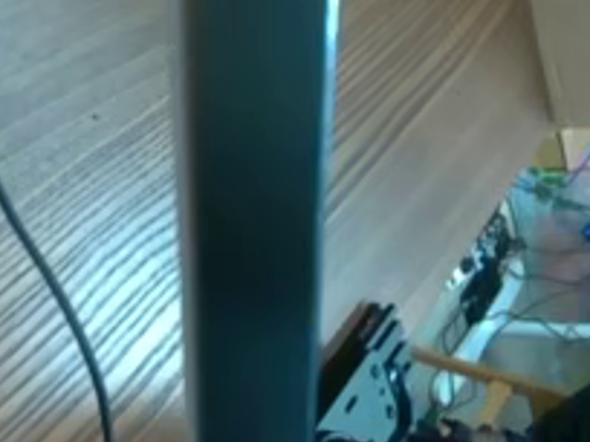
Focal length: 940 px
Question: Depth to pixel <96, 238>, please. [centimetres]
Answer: I'd estimate 47.1 centimetres.

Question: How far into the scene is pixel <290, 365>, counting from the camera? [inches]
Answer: Close to 2.4 inches.

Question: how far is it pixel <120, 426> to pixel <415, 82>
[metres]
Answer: Roughly 0.372 metres.

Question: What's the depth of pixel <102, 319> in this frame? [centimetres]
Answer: Somewhere near 47.6 centimetres.

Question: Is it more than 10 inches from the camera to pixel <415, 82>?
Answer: Yes.

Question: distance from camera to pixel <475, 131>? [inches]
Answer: Maybe 32.2 inches.

